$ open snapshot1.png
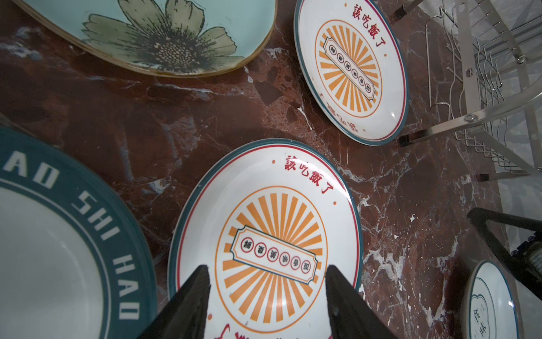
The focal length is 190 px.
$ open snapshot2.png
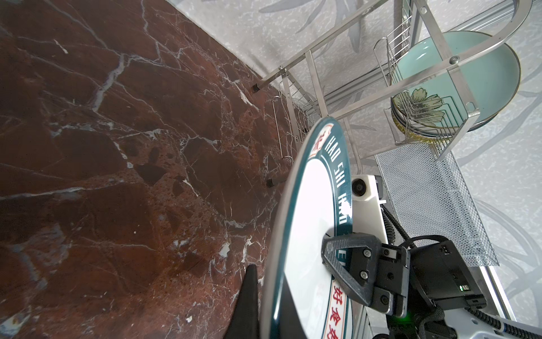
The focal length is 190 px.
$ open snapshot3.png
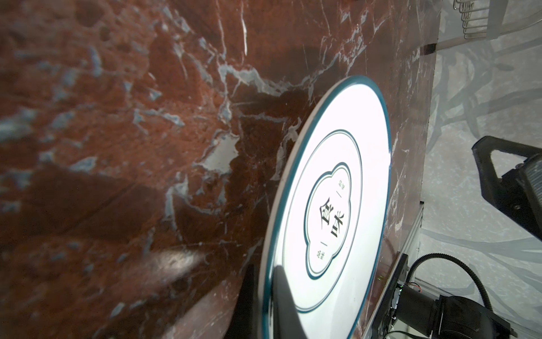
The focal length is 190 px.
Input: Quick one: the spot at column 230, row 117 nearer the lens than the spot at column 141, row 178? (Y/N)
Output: N
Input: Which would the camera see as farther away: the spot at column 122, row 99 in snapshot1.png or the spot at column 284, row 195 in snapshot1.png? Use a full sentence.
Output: The spot at column 284, row 195 in snapshot1.png is the farther one.
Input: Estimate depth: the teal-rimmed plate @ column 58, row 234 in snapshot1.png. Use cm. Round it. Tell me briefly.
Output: The depth is 11cm.
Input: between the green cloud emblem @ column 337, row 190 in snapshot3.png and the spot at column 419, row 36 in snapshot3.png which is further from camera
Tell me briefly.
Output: Farther: the spot at column 419, row 36 in snapshot3.png
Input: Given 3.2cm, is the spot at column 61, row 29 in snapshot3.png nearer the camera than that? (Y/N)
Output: N
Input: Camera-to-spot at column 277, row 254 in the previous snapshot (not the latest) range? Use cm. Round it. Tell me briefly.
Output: About 7cm.
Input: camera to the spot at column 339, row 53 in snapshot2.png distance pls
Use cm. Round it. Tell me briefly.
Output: Around 58cm.
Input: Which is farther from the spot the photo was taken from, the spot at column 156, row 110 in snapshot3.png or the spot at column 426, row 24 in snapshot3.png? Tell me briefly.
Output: The spot at column 426, row 24 in snapshot3.png is further.
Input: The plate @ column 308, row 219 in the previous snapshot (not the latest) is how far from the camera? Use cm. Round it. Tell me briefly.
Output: About 16cm from the camera.
